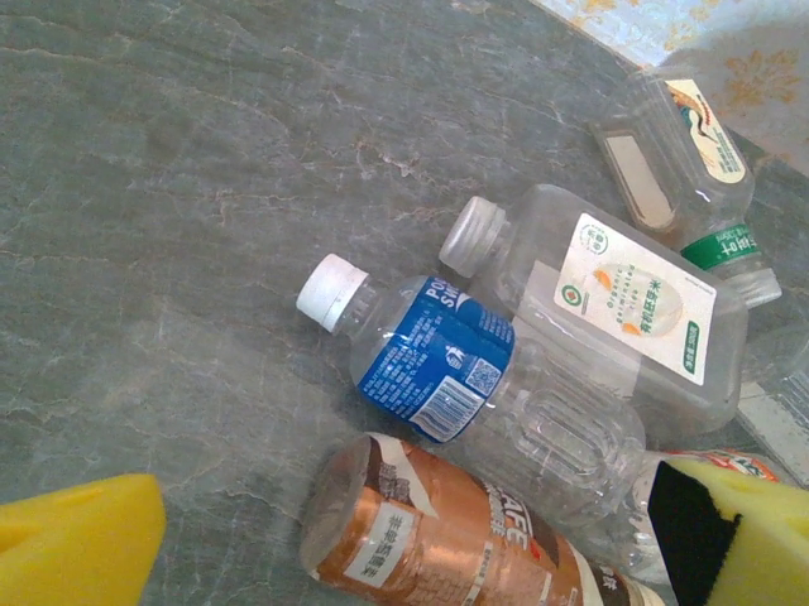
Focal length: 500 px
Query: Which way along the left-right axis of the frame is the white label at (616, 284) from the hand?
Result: right
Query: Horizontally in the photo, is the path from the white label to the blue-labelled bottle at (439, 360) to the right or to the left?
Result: left
